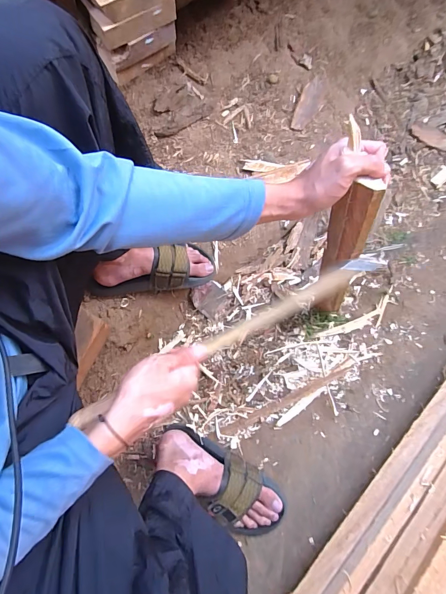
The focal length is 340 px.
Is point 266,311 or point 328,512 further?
point 266,311

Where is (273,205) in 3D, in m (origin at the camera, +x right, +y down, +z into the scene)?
(0.056, -0.107, 0.385)

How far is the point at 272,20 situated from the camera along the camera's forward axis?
0.843 meters

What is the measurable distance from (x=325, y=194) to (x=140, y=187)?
199 mm

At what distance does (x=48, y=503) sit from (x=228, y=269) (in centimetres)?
54.4

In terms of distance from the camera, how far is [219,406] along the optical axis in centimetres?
74.1

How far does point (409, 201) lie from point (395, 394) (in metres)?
0.502

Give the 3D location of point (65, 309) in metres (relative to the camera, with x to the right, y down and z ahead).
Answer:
(-0.195, 0.012, 0.404)

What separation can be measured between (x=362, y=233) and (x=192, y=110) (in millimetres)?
524

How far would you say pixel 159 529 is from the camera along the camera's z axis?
0.485m

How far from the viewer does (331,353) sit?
2.576 feet

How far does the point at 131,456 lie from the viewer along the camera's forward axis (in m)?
0.737

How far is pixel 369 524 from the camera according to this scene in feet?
1.859

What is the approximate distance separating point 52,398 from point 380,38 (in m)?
1.198

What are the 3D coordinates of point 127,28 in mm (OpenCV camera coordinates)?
(-141, -395, 455)

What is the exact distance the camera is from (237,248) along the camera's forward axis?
2.489 feet

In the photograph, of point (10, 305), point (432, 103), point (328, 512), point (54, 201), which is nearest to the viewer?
point (54, 201)

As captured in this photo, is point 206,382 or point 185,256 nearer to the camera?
point 185,256

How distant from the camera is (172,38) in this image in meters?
0.517

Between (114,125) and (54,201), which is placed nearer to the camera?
(54,201)

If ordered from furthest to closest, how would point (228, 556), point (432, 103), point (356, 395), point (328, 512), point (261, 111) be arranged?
point (432, 103) → point (261, 111) → point (356, 395) → point (328, 512) → point (228, 556)

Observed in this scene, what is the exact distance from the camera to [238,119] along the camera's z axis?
80.1 cm

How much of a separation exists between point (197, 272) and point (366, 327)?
40.6 cm
